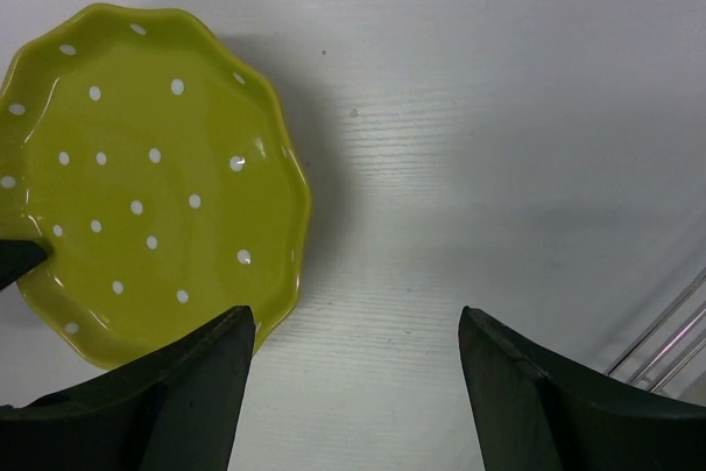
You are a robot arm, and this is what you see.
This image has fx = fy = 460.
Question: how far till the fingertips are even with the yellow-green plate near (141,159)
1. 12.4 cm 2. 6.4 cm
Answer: 1.

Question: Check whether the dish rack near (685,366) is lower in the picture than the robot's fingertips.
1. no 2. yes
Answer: 2.

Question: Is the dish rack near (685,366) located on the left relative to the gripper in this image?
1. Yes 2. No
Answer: 2.

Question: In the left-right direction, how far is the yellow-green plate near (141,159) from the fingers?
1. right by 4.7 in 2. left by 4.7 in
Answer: 2.

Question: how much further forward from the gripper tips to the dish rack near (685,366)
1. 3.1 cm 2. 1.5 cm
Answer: 1.

